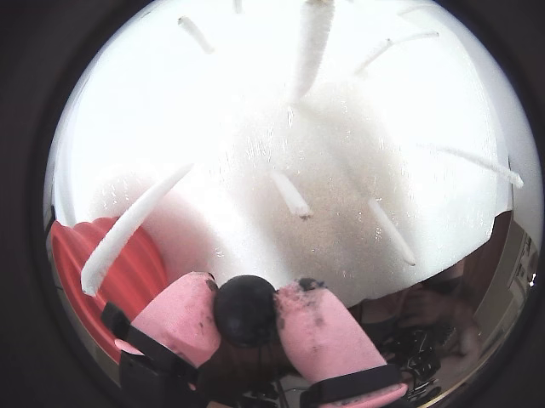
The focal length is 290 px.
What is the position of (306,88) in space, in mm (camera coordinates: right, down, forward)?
(28, -65, 144)

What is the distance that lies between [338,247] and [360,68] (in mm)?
87

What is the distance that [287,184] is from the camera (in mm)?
147

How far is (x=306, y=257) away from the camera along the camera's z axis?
147 millimetres

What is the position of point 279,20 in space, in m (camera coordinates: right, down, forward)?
(0.015, -0.095, 0.139)

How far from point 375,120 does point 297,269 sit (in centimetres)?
8.1

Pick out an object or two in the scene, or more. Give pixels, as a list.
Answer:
- ridged red cup (129,268)

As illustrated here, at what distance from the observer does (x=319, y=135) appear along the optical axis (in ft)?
0.48

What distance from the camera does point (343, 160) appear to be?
0.14 m

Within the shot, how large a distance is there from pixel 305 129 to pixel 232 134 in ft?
0.12

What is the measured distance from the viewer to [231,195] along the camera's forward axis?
14.7 centimetres

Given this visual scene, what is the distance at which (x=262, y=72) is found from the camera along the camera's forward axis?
143mm

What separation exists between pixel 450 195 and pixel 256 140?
96 mm

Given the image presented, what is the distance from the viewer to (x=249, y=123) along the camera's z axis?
0.478 ft

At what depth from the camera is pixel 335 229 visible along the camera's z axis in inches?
5.79
